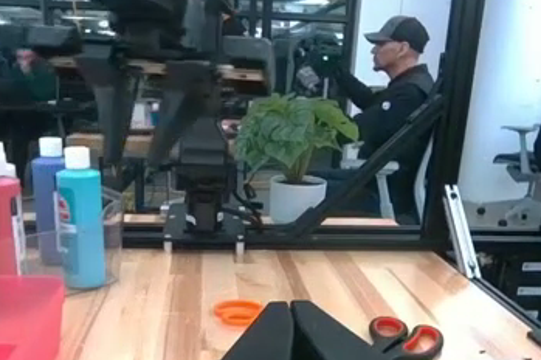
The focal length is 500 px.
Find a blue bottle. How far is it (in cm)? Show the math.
Position in the image: (79, 179)
Endpoints: (76, 146), (83, 287)
Span in pixels = √((83 − 76)² + (287 − 146)²) = 141 px
Actual span ≈ 16.8 cm
Depth = focal length × actual span ÷ span in pixels = 500 × 16.8 ÷ 141 = 59.6 cm
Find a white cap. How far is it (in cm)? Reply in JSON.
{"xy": [51, 145], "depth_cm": 64.4}
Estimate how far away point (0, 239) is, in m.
0.53
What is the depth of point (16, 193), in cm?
53.6
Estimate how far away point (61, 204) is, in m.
0.59
